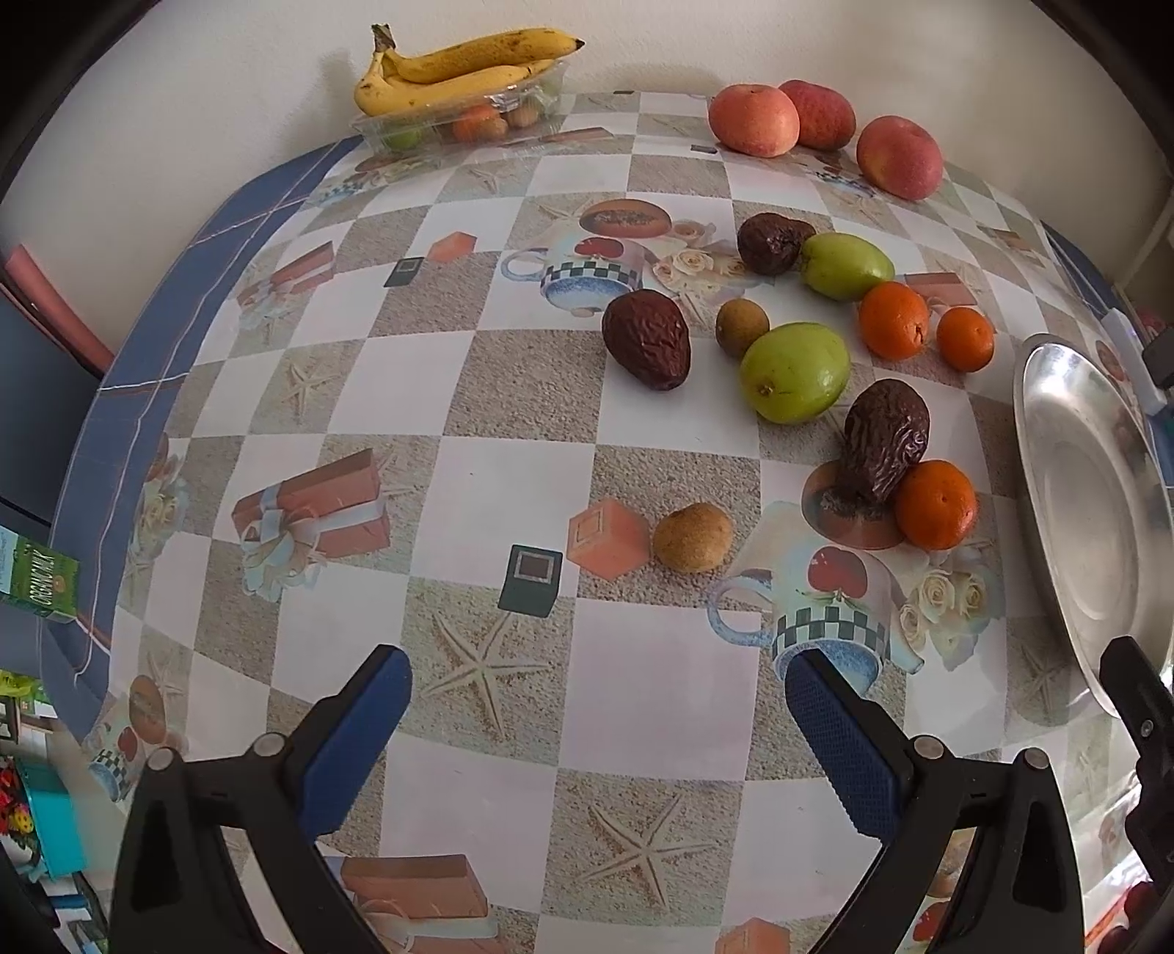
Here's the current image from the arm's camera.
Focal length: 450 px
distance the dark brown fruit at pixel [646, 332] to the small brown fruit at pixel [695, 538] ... 8.3 cm
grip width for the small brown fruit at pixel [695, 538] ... 2.7 cm
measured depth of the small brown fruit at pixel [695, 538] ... 14.3 cm
